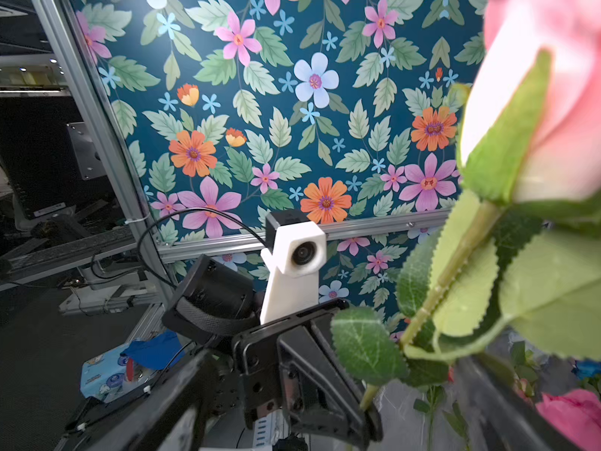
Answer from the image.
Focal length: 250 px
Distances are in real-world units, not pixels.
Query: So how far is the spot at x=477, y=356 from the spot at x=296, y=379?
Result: about 13.4 centimetres
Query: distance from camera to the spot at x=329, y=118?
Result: about 50.0 centimetres
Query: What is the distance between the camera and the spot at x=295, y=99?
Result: about 48.6 centimetres
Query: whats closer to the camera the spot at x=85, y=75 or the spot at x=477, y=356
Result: the spot at x=477, y=356
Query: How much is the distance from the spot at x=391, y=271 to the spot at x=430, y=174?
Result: about 26.1 centimetres
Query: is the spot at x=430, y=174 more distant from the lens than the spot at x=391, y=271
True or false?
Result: false
